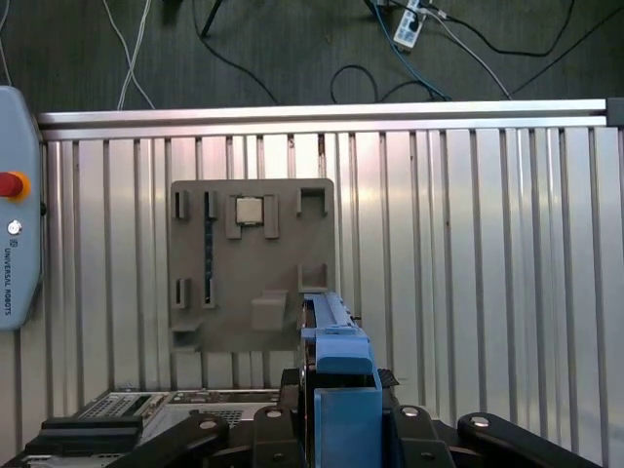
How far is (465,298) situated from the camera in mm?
502

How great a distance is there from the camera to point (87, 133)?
1.635 ft

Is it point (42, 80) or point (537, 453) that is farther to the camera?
point (42, 80)

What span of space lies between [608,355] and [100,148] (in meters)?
0.72

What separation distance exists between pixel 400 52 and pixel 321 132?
3.416 ft

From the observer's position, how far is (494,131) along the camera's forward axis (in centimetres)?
50.7

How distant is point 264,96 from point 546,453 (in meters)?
1.38

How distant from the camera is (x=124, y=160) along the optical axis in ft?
1.64

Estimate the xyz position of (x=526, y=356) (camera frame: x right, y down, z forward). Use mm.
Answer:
(284, 154, 501)

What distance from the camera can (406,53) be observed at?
1.35 m

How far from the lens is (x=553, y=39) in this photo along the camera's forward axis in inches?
54.15

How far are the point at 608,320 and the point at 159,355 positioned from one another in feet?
1.93

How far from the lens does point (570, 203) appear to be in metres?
0.51

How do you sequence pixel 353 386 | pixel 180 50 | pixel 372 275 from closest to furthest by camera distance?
1. pixel 353 386
2. pixel 372 275
3. pixel 180 50

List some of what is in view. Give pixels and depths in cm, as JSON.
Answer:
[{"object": "grey fixture plate", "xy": [252, 268], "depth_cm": 48.9}, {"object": "teach pendant", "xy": [15, 253], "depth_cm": 45.9}, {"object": "small square chip", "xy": [252, 211], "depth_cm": 48.3}]

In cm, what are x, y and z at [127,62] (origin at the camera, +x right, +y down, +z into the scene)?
(-64.1, -61.7, 134.7)

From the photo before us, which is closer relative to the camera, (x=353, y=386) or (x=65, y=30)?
(x=353, y=386)

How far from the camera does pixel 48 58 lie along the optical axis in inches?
53.13
